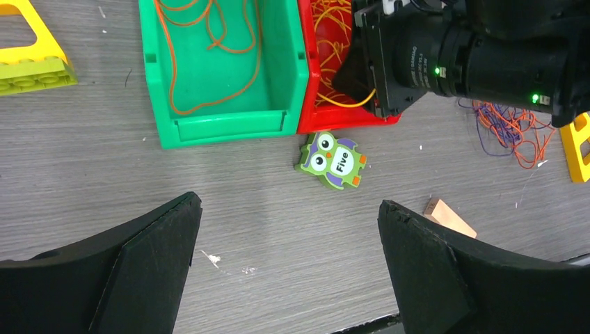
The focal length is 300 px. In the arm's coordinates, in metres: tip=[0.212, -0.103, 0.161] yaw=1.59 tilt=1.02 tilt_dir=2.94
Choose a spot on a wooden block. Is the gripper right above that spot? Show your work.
Wooden block: pixel (439, 212)
Going straight down, the gripper lands at: (237, 202)
Gap right in the image: about 0.241 m
Gap up in the image: about -0.013 m
Image right, in the arm's axes = (cos(yaw), sin(yaw)) = (cos(1.59), sin(1.59)) = (-0.019, 1.000)
Image up, in the arm's axes = (-sin(yaw), cos(yaw)) = (-1.000, -0.019)
Move = gap right * image right + gap up * image up = 0.241 * (-0.019, 1.000) + (-0.013) * (-1.000, -0.019) = (0.008, 0.241) m
Target = tip + move = (0.212, -0.103) + (0.008, 0.241) = (0.220, 0.138) m
Length of the move = sqrt(0.008^2 + 0.241^2) = 0.241 m
Lined up (within 0.02 m)? 0.241 >= 0.02, so no
